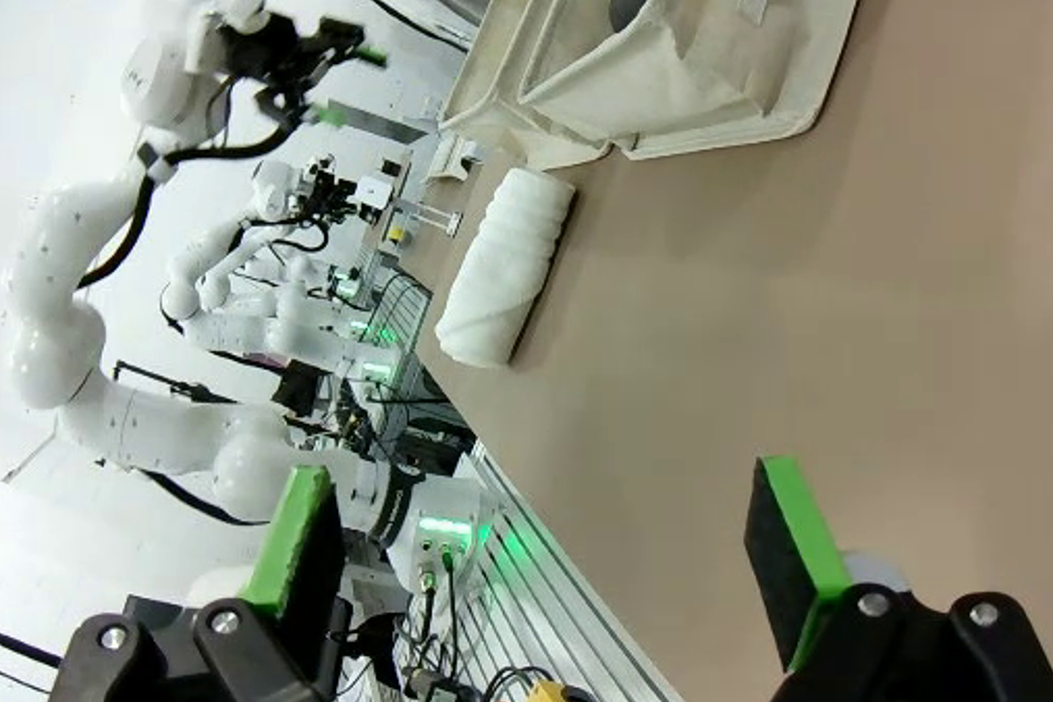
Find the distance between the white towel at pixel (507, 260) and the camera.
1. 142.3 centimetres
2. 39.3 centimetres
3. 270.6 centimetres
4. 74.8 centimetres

4

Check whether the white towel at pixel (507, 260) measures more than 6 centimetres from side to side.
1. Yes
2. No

1

